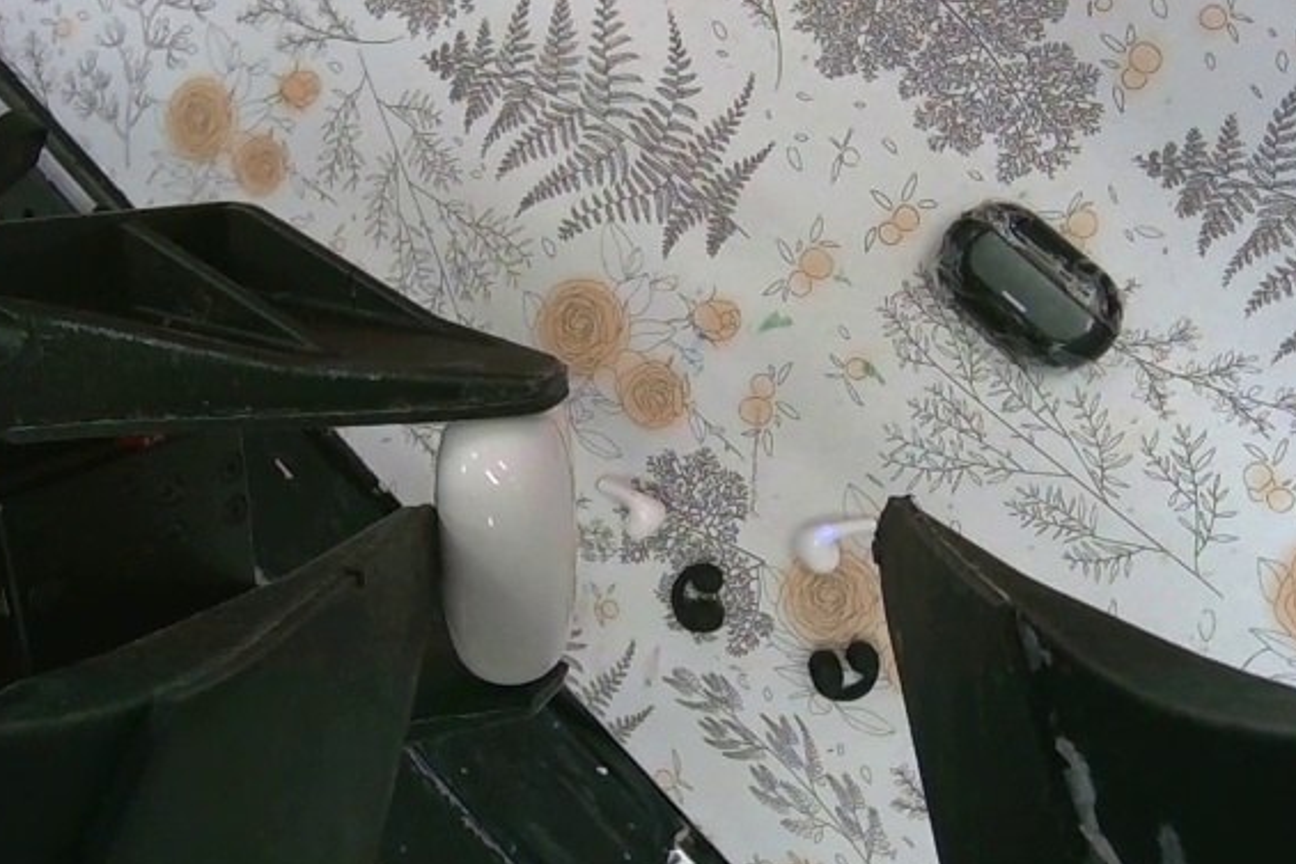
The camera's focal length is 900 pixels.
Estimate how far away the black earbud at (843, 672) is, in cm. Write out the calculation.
Actual size ≈ 2.5 cm
Edge pixels: (814, 680), (878, 664)
Apparent size = √((878 - 814)² + (680 - 664)²) = 66 px
Depth = focal length × actual size / apparent size = 900 × 2.5 / 66 = 34.1 cm
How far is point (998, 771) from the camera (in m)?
0.097
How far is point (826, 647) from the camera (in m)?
0.348
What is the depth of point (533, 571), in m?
0.148
